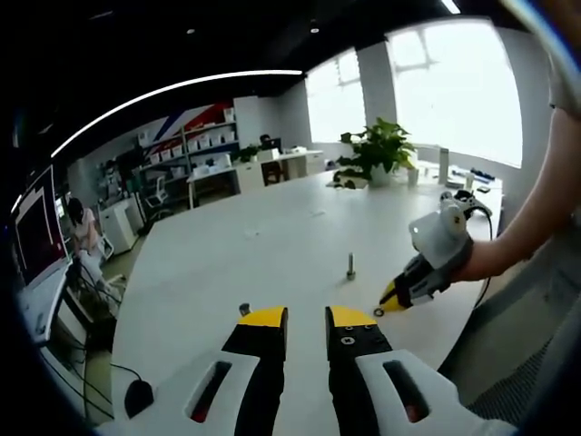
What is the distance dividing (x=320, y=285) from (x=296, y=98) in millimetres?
5378

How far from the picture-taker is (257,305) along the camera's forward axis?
33.9 centimetres

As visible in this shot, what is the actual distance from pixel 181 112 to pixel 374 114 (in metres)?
5.144

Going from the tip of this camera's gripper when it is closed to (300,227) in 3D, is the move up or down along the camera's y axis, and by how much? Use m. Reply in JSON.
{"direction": "up", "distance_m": 0.032}

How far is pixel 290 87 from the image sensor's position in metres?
4.526

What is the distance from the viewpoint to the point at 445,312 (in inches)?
9.54

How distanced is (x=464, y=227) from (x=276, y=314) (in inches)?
8.39

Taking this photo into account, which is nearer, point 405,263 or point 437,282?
point 437,282

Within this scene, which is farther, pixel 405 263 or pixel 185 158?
pixel 185 158

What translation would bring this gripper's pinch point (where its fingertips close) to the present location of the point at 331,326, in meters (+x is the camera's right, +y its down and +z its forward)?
(0.017, 0.003, -0.036)

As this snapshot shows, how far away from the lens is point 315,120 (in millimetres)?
4147

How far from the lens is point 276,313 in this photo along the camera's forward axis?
101 mm

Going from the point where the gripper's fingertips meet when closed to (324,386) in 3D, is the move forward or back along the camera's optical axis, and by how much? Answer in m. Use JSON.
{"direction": "forward", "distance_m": 0.059}

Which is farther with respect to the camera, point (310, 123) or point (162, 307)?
point (310, 123)

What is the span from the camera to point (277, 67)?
3534mm

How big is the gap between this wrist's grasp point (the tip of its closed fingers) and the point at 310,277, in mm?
285

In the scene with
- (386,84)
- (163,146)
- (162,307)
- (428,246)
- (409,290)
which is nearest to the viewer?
(428,246)

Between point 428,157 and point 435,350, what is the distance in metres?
2.575

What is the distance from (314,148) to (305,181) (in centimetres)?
366.0

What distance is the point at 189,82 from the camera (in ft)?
8.725

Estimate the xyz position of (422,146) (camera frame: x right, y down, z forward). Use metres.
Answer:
(1.572, -0.988, 2.035)

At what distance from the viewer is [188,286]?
394 millimetres

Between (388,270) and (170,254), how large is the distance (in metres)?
0.666

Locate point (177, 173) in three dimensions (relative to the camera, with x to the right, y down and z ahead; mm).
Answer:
(-3556, -1354, 4478)

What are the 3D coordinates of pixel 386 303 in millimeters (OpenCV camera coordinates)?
(137, 135, 275)

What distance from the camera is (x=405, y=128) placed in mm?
2215

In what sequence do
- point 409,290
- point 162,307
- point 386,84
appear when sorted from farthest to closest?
point 386,84
point 162,307
point 409,290
